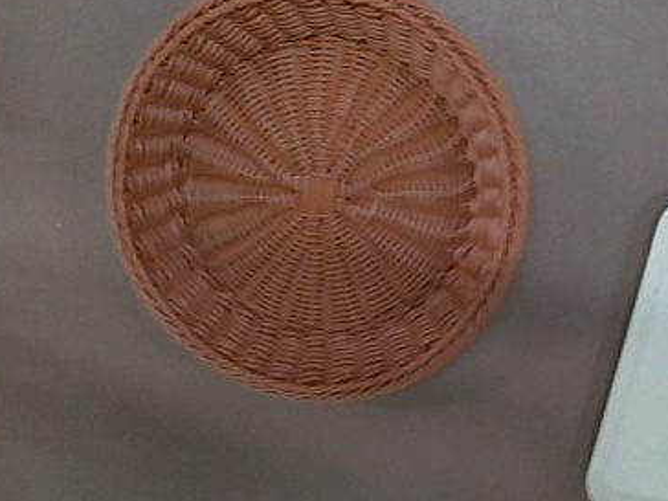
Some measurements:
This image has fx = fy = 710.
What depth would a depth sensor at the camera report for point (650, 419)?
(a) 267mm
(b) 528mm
b

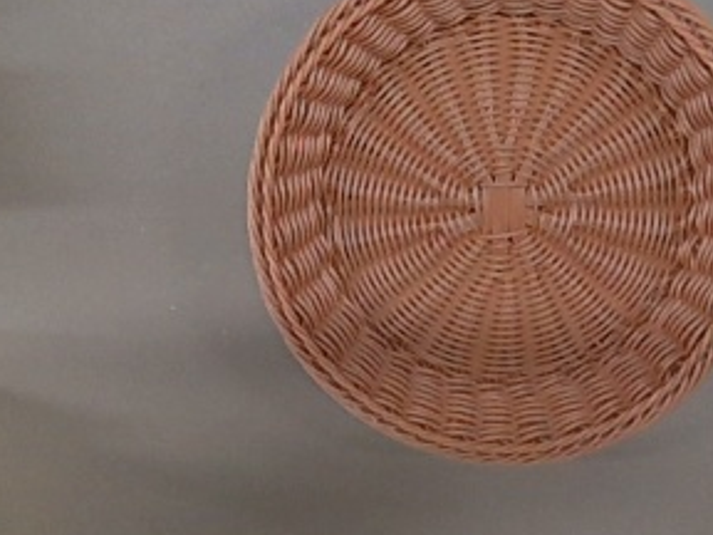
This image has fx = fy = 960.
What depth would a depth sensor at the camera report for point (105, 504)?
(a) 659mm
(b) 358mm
a

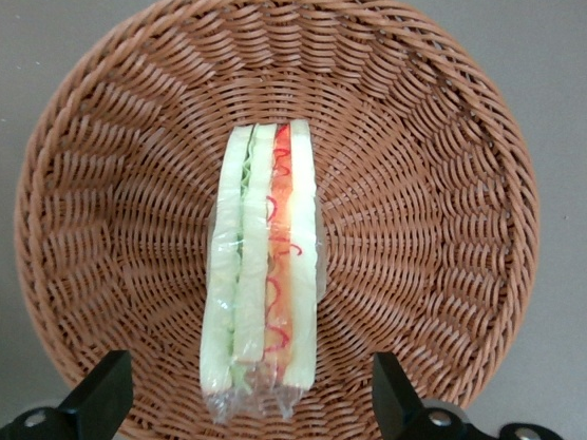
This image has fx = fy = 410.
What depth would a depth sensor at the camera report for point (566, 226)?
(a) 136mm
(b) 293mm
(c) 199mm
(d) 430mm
b

